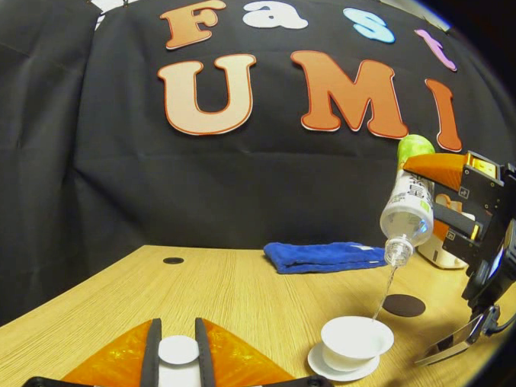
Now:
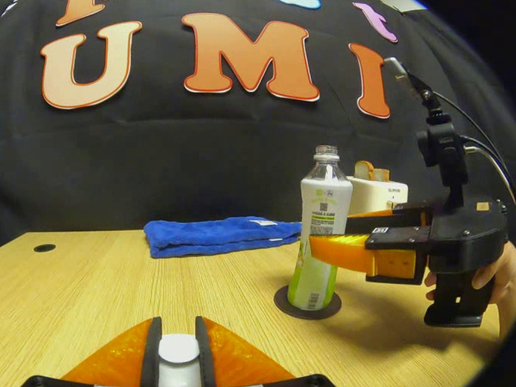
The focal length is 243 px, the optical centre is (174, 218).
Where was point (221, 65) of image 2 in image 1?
[330, 105]
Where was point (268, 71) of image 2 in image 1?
[368, 111]
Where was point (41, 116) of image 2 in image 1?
[166, 138]
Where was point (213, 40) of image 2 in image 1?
[320, 80]
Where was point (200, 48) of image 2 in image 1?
[311, 87]
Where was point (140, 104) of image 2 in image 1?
[262, 137]
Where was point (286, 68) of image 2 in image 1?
[381, 108]
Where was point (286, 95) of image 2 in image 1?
[383, 134]
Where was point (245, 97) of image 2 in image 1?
[351, 135]
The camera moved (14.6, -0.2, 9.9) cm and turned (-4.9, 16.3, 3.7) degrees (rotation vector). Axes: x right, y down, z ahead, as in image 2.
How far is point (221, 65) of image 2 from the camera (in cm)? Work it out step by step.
In image 1: (330, 105)
Lens distortion: too large to triangulate
Depth by eye ≈ 51.4 cm
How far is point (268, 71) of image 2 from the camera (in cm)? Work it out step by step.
In image 1: (368, 111)
Lens distortion: too large to triangulate
Depth by eye ≈ 49.5 cm
